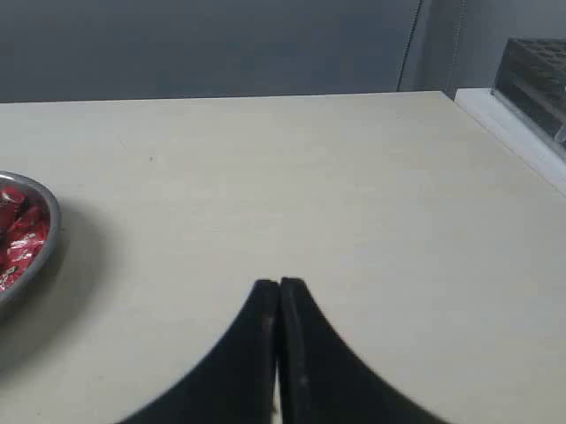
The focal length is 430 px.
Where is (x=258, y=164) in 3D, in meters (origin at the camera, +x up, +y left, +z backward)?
(0.033, 0.026, -0.502)

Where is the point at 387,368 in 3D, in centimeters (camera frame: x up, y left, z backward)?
(-11.8, -7.1, -29.5)

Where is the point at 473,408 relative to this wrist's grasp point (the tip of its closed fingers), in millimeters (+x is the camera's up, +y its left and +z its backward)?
(-102, -120, -154)

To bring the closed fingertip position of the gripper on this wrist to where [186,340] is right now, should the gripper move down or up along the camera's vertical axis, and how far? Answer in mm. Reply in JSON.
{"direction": "down", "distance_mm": 72}

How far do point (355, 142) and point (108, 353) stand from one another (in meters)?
0.37

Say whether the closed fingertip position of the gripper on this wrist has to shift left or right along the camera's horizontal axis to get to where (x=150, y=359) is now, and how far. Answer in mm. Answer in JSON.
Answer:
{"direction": "left", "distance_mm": 88}

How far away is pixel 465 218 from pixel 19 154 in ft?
1.63

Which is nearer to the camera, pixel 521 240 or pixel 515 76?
pixel 521 240

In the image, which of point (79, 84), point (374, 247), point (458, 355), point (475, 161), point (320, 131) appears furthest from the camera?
point (79, 84)

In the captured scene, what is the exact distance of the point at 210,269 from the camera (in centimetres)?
36.5

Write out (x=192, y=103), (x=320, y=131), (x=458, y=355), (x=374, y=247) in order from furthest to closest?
(x=192, y=103) → (x=320, y=131) → (x=374, y=247) → (x=458, y=355)

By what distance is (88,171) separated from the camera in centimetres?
48.5

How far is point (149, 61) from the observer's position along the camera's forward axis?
801 mm

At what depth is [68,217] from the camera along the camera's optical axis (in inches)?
16.53

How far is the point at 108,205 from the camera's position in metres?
0.44

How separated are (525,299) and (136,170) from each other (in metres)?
0.40

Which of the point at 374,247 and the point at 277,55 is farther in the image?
the point at 277,55

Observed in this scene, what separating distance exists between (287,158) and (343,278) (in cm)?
19.6

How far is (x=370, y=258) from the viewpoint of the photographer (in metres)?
0.38

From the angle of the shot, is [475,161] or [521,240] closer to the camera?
[521,240]

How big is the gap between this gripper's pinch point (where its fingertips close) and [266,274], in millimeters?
246

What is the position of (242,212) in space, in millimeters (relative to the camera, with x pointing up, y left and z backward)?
(-19, 38, -430)

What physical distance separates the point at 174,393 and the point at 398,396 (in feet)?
0.11

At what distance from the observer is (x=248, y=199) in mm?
448

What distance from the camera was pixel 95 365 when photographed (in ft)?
0.96

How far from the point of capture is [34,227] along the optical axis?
1.228 ft

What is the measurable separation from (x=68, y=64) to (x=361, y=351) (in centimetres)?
72.1
